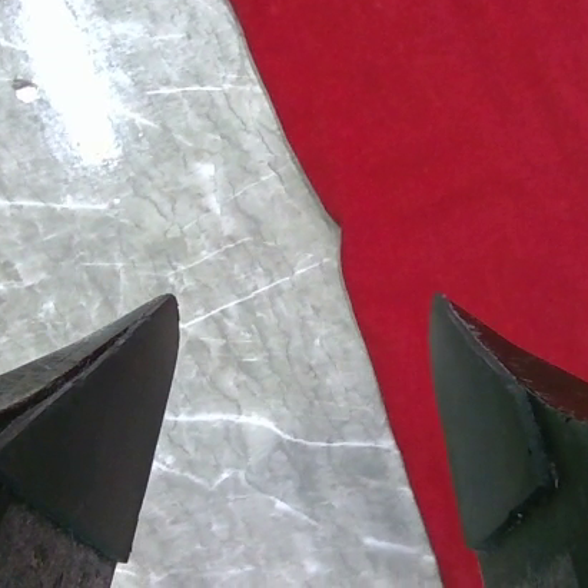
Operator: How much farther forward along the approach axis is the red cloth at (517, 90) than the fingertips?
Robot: 12.8cm
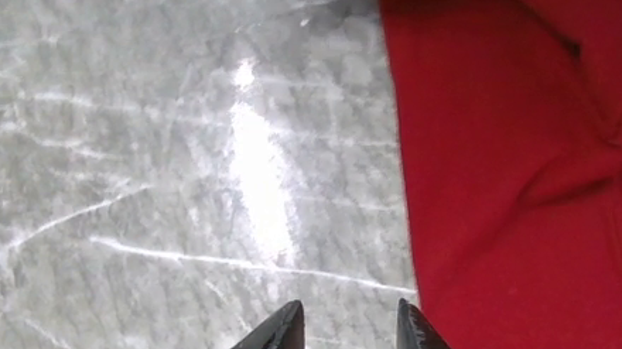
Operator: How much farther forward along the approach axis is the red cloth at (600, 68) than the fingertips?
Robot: 15.7cm
